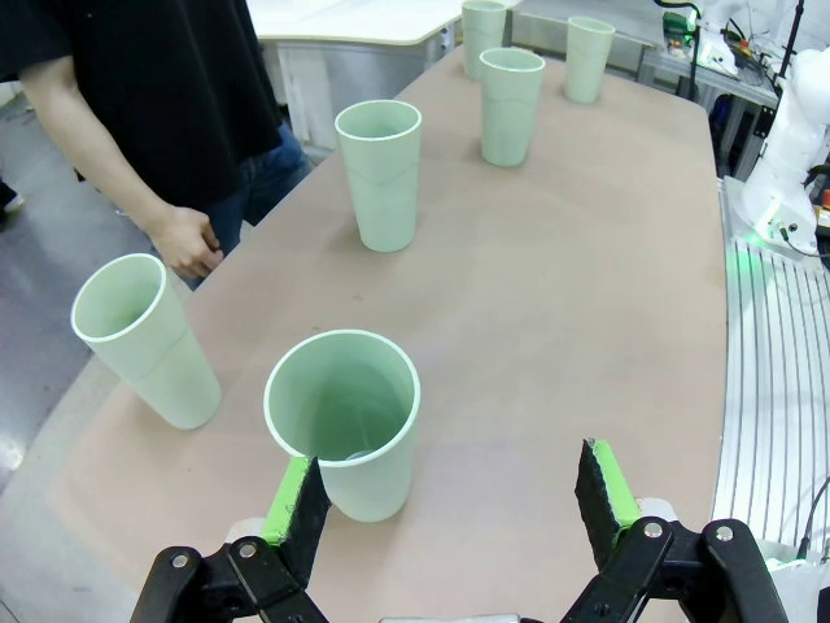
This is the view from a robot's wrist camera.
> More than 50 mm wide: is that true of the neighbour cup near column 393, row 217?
yes
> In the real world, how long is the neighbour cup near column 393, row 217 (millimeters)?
175 mm
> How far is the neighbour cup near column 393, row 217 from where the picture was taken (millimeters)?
514 mm
